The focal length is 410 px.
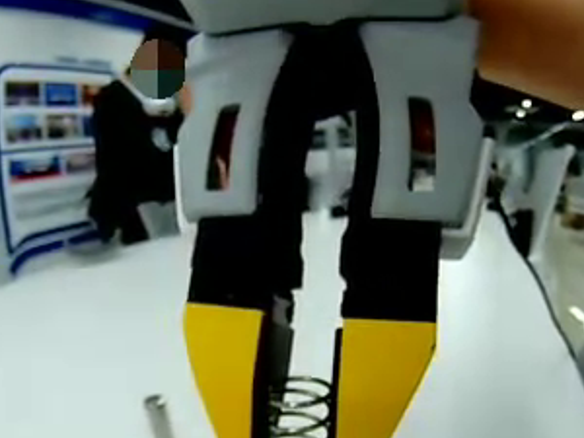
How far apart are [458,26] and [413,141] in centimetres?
3.9

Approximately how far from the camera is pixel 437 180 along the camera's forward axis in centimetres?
9.0

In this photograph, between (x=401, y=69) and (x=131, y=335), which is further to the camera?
(x=131, y=335)

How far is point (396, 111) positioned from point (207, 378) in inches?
3.09

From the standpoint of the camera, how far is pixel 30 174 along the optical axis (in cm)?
201.2

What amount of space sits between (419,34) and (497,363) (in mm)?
304

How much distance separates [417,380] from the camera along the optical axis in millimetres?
77

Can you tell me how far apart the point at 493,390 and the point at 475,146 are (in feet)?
0.831

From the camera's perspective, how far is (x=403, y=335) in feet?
0.262

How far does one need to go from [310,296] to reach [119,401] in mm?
307

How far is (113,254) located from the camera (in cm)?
117.0

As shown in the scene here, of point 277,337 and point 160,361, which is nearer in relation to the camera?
point 277,337

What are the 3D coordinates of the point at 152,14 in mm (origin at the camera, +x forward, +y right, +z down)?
(2890, -1066, -1687)

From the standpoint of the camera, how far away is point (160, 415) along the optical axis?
0.182 metres

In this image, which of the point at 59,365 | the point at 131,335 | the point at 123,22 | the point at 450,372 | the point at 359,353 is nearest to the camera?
the point at 359,353

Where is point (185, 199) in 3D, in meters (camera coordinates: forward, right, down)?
(0.106, -0.028, -0.006)

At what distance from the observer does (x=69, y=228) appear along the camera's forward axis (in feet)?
7.312

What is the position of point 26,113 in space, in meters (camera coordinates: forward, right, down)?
(1.982, -1.496, -0.691)

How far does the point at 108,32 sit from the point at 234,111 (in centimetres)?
302.6

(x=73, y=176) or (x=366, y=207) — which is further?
(x=73, y=176)

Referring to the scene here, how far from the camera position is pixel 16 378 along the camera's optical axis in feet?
1.108

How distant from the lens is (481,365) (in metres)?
0.311

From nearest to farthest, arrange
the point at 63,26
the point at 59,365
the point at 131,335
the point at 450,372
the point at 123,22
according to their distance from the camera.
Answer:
the point at 450,372
the point at 59,365
the point at 131,335
the point at 63,26
the point at 123,22
